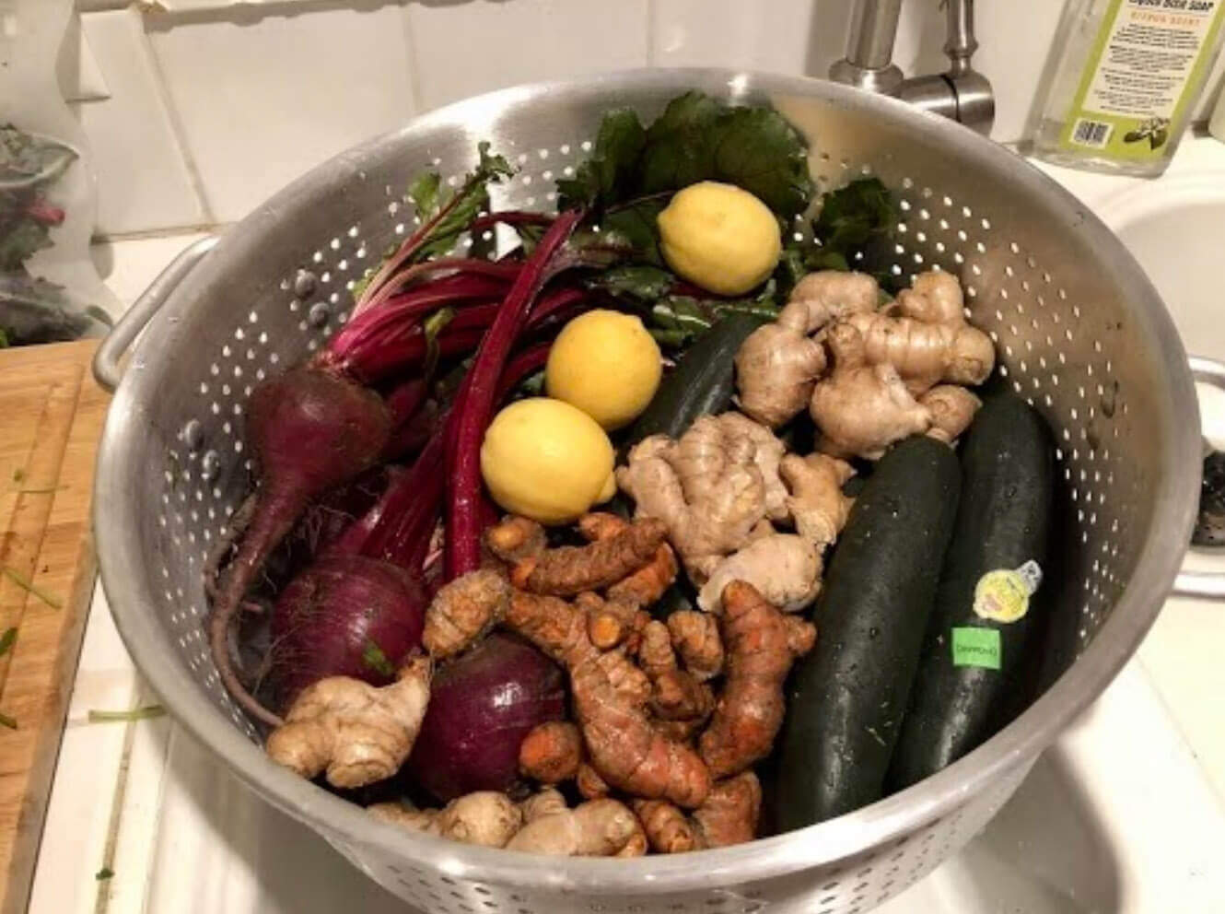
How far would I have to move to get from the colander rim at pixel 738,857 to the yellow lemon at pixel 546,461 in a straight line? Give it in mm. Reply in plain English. In the real scene, the colander rim at pixel 738,857 and the yellow lemon at pixel 546,461 are separated by 243 mm, point to point.
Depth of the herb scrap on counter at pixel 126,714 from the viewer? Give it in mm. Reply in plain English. The camera is separated from the herb scrap on counter at pixel 126,714 by 822 mm.
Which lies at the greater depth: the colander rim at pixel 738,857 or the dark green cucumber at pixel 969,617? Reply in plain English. Of the colander rim at pixel 738,857 and the dark green cucumber at pixel 969,617, the more remote from the camera is the dark green cucumber.
